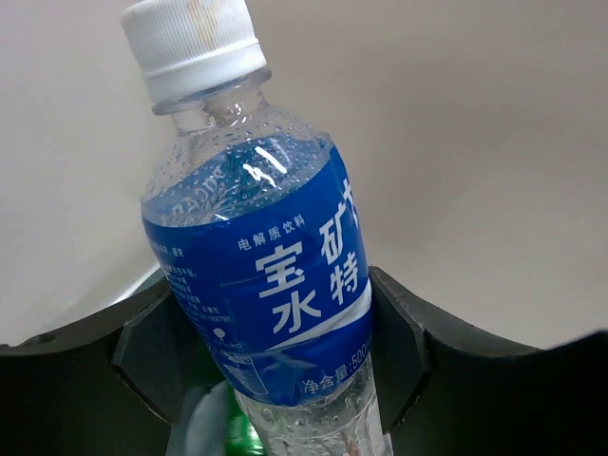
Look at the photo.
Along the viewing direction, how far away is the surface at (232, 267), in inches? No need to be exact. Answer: In camera coordinates, the surface at (232, 267) has a depth of 3in.
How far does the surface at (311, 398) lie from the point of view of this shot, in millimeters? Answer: The distance from the camera to the surface at (311, 398) is 108mm.
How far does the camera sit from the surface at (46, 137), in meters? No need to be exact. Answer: The distance from the camera to the surface at (46, 137) is 0.43m.
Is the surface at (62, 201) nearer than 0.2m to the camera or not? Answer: nope
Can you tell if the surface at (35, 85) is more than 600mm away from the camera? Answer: nope
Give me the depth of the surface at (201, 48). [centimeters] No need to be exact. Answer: The surface at (201, 48) sits 8cm from the camera.
